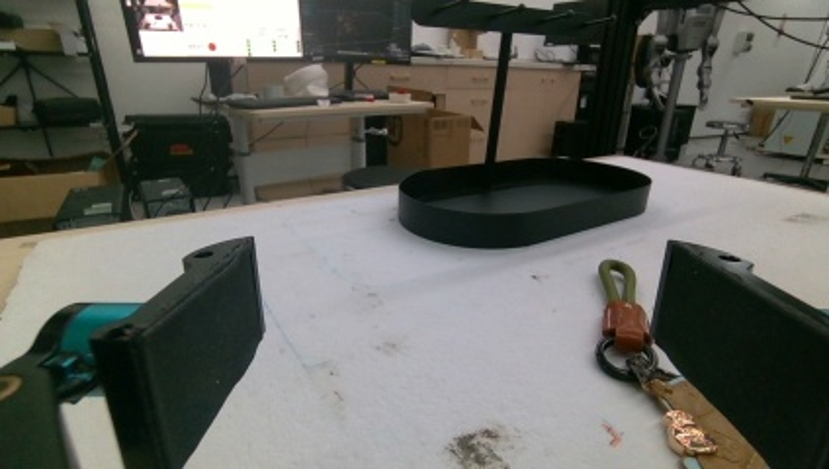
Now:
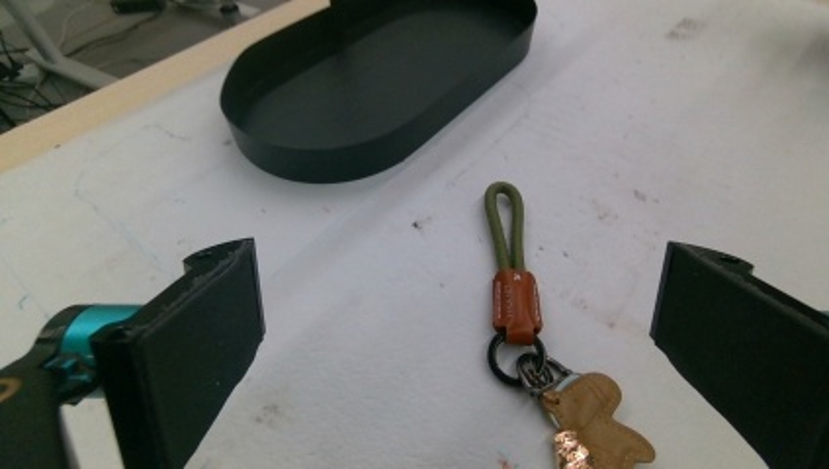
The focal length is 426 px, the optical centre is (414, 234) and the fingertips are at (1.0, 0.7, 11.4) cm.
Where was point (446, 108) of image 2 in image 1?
[569, 218]
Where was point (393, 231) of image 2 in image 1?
[514, 277]
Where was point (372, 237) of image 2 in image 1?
[495, 277]
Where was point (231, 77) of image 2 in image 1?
[410, 180]
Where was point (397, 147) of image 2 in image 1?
[524, 233]
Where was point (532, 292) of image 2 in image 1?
[643, 316]
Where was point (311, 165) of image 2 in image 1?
[454, 228]
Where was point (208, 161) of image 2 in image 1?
[376, 225]
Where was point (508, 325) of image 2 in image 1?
[618, 328]
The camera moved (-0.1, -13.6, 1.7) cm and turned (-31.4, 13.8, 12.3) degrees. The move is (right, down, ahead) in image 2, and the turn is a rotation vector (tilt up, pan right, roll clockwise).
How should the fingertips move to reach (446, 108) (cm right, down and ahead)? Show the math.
Match in image 1: (569, 218)
Lens distortion: small
With the camera's turn undone = (569, 218) rotated by (31.4, -13.8, -12.3) degrees = (443, -68)
Parallax in y = -68 - 108 = -176 px
Pixels from centre = -68 - 234 = -302 px
Depth = (focal length * move down - pixels from centre * move ahead) / parallax = (426 * (-13.6) - (-302) * 1.7) / (-176) = (-5793.6 - (-513.4)) / (-176) = -5280.2 / (-176) = 30.0 cm
Right of the camera = (x - centre x) * depth / focal length = (446 - 414) * 30.0 / 426 = 2.3 cm
Down from the camera = (y - centre y) * depth / focal length = (108 - 234) * 30.0 / 426 = -8.9 cm
From the fingertips = (right, down, depth) - fingertips = (2.3, -8.9, 30.0) - (1.0, 0.7, 11.4) = (1.3, -9.6, 18.6) cm
Between the fingers? no
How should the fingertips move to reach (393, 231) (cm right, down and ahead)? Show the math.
Match in image 1: (514, 277)
Lens distortion: small
With the camera's turn undone = (514, 277) rotated by (31.4, -13.8, -12.3) degrees = (393, 19)
Parallax in y = 19 - 231 = -212 px
Pixels from centre = 19 - 234 = -215 px
Depth = (focal length * move down - pixels from centre * move ahead) / parallax = (426 * (-13.6) - (-215) * 1.7) / (-212) = (-5793.6 - (-365.5)) / (-212) = -5428.1 / (-212) = 25.6 cm
Right of the camera = (x - centre x) * depth / focal length = (393 - 414) * 25.6 / 426 = -1.3 cm
Down from the camera = (y - centre y) * depth / focal length = (231 - 234) * 25.6 / 426 = -0.2 cm
From the fingertips = (right, down, depth) - fingertips = (-1.3, -0.2, 25.6) - (1.0, 0.7, 11.4) = (-2.3, -0.9, 14.2) cm
Between the fingers? no
